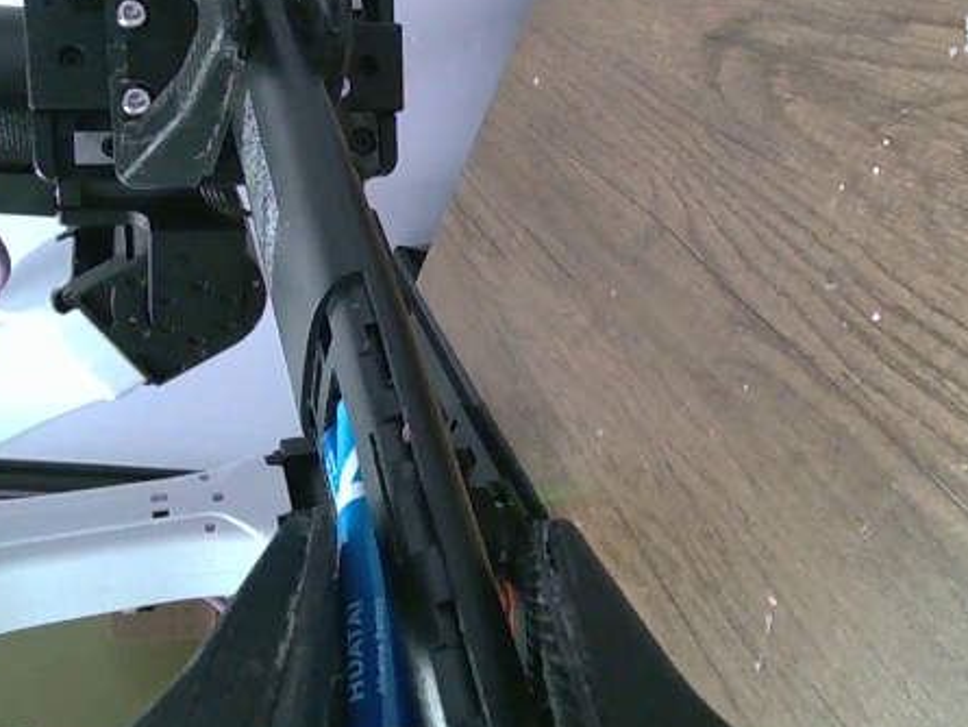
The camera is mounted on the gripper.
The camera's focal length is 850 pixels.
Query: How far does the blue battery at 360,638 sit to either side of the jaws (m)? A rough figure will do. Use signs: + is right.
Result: -0.01
